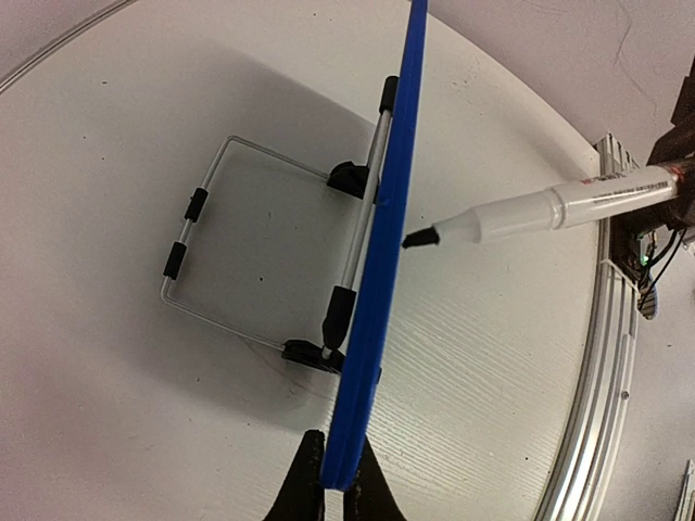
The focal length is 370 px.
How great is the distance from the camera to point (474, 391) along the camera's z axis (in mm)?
300

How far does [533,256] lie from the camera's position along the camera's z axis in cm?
38.3

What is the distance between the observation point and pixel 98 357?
22.0 cm

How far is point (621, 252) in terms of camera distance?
429 millimetres

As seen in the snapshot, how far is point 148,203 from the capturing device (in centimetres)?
27.3

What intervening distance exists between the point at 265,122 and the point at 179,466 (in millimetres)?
304

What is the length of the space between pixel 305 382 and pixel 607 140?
26.27 inches

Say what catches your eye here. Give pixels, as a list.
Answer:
- wire stand (217,255)

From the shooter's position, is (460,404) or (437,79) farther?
(437,79)

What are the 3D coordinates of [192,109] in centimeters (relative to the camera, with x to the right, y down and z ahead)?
(-13.9, -13.8, 31.8)

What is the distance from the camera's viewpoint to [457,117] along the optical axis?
1.407 feet

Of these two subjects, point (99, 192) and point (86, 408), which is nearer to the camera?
point (86, 408)

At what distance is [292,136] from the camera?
339mm

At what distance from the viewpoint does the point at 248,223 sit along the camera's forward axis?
29.4 centimetres

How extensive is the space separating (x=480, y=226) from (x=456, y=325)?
0.272 metres

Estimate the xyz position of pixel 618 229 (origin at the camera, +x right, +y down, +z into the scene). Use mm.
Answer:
(421, -36, 446)

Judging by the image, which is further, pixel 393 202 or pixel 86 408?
pixel 86 408

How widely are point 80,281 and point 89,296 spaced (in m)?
0.015
